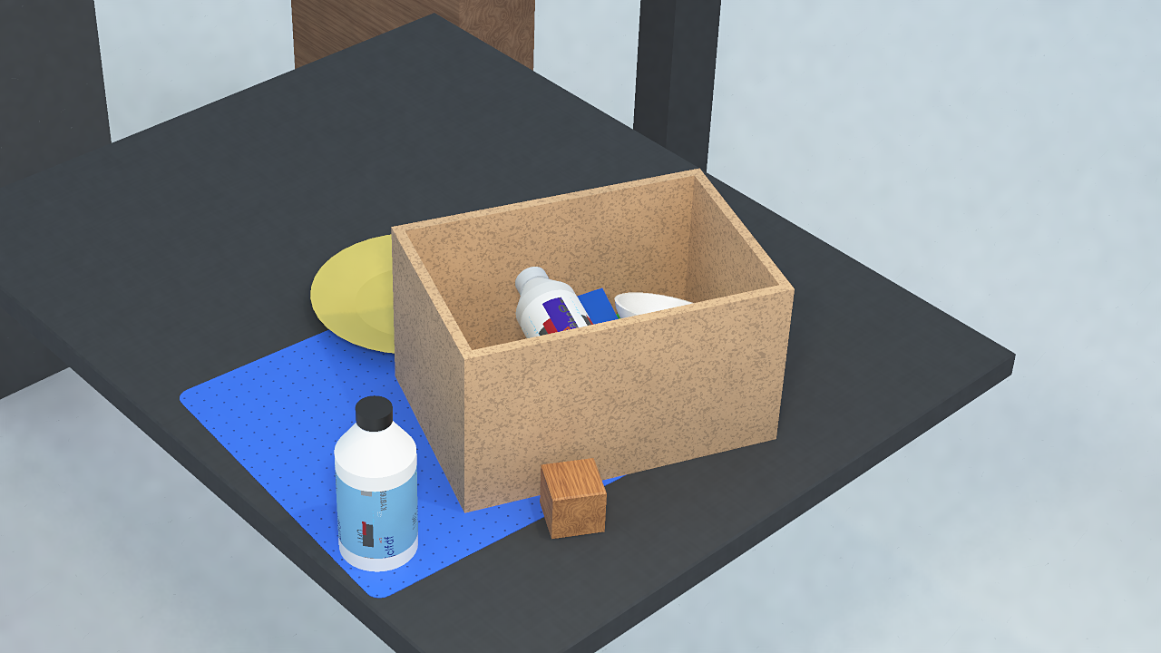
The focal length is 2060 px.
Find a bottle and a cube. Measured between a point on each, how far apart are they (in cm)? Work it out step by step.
Bottle: at (376, 490), depth ≈ 166.5 cm
Cube: at (572, 498), depth ≈ 173.4 cm
Offset in the image plane ≈ 15.9 cm
Depth offset = 173.4 - 166.5 = 6.9 cm
Straight-line distance = √(offset in the image plane² + depth offset²) = √(15.9² + 6.9²) = 17.3 cm
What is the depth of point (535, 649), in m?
1.657
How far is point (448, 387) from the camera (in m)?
1.746
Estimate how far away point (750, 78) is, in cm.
407.7
